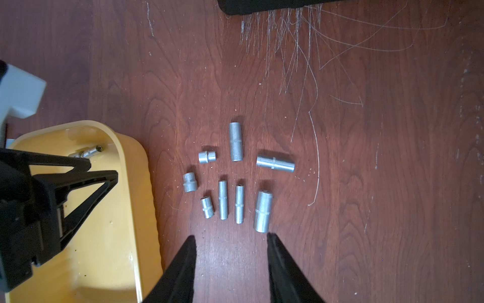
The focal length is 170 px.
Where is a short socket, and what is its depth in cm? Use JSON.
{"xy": [190, 186], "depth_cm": 22.4}
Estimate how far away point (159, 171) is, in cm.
24.5
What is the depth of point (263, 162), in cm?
21.7
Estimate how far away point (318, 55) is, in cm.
22.5
